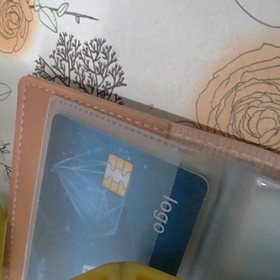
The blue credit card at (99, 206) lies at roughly 104 mm from the camera.
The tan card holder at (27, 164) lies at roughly 122 mm from the camera.
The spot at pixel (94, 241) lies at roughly 107 mm from the camera.
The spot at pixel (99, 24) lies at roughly 108 mm from the camera.
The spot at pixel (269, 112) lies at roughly 85 mm from the camera.
